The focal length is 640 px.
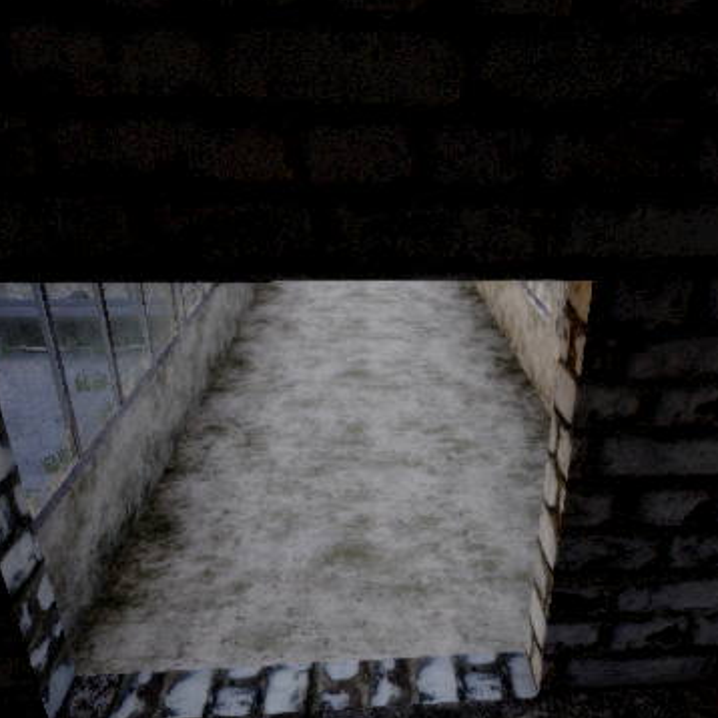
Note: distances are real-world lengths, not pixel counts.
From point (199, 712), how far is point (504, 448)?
325cm

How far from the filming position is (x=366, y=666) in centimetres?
342

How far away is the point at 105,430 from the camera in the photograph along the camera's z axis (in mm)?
4249

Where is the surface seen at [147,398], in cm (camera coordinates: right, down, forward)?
(-158, 31, 506)

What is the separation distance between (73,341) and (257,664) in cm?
2026

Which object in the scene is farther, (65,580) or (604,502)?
(65,580)

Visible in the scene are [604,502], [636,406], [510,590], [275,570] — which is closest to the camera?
[636,406]

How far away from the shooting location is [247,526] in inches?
183

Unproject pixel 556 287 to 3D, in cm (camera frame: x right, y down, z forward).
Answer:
(186, -66, 586)

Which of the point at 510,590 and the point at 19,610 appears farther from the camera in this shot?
the point at 510,590

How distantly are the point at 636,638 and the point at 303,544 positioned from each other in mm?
2250

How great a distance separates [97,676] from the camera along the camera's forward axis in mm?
3474

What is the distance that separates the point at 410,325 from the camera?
8.57 metres

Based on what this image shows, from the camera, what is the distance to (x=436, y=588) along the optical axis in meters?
3.96

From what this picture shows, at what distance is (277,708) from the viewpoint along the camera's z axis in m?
3.21

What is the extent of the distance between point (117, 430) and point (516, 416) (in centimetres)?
353

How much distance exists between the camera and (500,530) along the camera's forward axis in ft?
14.6

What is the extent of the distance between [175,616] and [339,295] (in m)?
6.57

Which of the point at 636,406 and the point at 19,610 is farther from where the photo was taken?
the point at 19,610

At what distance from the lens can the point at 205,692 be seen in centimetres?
333

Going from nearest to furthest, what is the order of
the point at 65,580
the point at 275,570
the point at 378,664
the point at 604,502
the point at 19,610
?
the point at 604,502 < the point at 19,610 < the point at 378,664 < the point at 65,580 < the point at 275,570

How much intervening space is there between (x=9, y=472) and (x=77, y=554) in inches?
42.3

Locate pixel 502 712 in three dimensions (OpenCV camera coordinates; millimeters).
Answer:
(724, 1786, 3097)
